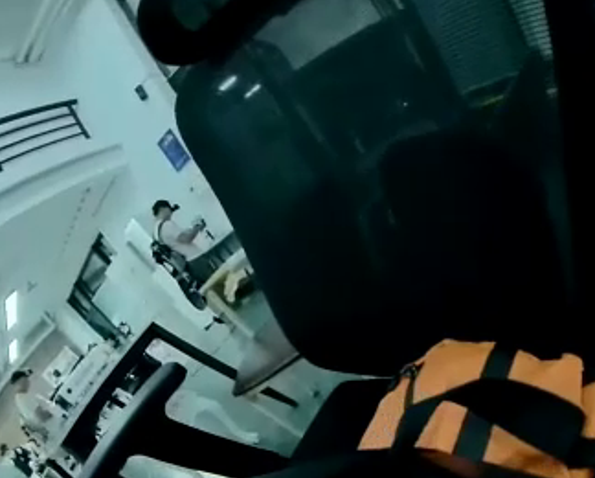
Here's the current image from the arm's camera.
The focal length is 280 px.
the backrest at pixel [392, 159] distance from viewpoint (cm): 24.6
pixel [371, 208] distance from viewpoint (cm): 27.4
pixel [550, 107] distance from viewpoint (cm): 14.7
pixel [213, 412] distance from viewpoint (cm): 107.2
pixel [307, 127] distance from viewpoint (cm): 30.1
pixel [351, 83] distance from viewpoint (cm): 25.3
